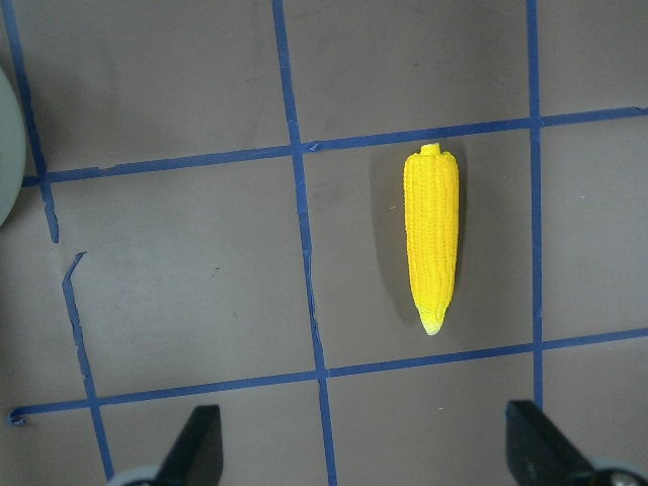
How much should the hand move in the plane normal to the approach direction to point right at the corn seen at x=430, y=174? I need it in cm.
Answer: 8.0 to the right / 9.3 up
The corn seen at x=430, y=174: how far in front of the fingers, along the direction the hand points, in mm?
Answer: 275
